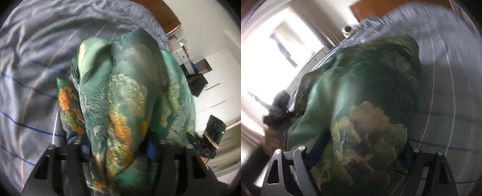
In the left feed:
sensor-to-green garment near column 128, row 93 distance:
74 millimetres
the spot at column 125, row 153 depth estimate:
68 millimetres
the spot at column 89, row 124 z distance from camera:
78 millimetres
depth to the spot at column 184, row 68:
1690 millimetres
